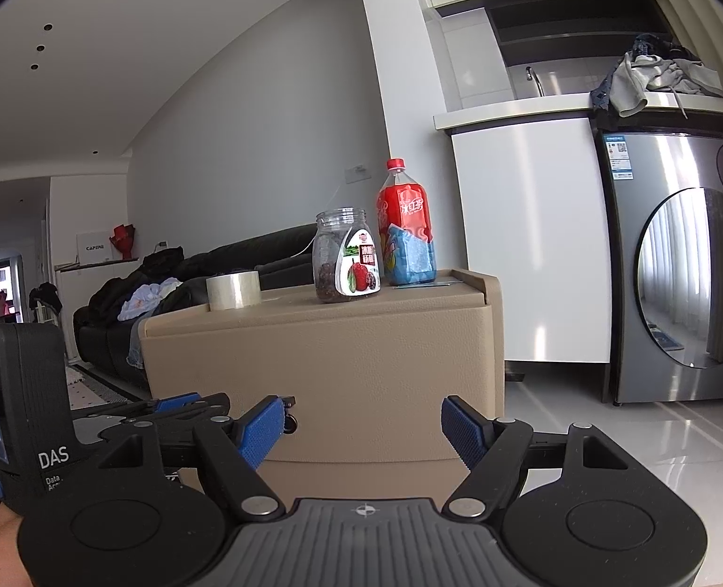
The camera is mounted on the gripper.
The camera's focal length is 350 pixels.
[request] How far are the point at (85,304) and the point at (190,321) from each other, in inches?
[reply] Around 164.6in
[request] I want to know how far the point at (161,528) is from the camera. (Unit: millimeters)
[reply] Around 42mm
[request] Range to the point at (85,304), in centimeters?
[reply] Around 325.4cm
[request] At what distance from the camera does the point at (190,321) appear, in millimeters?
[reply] Around 425mm
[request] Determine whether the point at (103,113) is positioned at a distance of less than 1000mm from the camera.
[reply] No
